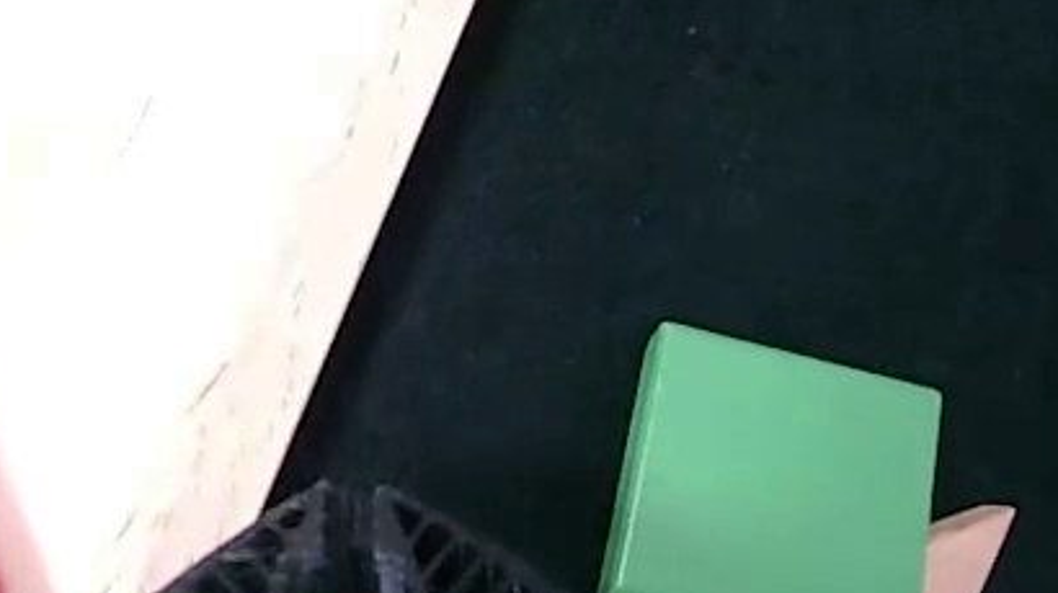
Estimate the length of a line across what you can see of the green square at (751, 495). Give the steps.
Actual size ≈ 3.6 cm
Edge pixels: (623, 464), (926, 537)
Size in the image = √((926 - 623)² + (537 - 464)²) = 312 px
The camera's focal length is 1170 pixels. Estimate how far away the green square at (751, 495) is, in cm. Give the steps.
Depth = focal length × actual size / size in the image = 1170 × 3.6 / 312 = 13.5 cm
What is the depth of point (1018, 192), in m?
0.157
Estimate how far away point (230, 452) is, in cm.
13.6
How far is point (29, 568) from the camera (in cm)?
13.3
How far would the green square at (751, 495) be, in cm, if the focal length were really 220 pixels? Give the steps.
Depth = focal length × actual size / size in the image = 220 × 3.6 / 312 = 2.5 cm
